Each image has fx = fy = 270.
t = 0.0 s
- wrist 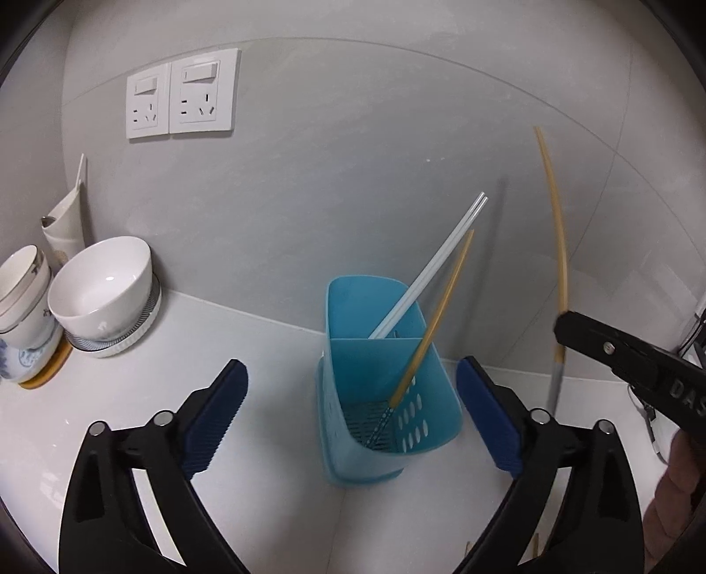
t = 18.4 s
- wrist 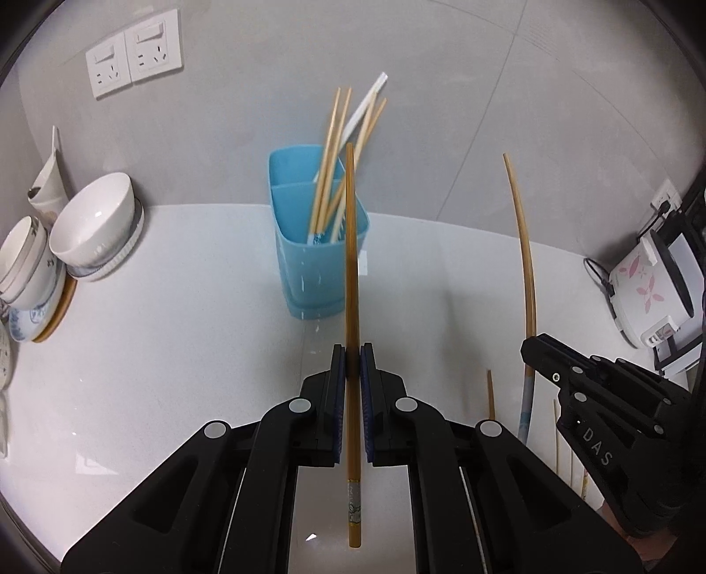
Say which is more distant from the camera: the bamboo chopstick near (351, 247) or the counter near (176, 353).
counter
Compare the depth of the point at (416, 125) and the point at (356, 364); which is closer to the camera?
point at (356, 364)
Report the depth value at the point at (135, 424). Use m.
0.217
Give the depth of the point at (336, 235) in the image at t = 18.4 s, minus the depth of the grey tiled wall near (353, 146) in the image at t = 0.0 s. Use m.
0.104
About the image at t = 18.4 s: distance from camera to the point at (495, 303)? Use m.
0.386
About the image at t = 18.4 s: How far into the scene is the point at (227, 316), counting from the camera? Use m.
0.311
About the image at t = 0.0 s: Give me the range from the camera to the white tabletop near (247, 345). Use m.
0.318
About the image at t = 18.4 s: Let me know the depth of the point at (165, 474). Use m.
0.046
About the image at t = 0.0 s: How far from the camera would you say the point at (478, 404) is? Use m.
0.087
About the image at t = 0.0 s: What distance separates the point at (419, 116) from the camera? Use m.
0.161
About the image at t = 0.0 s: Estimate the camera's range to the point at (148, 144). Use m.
0.198
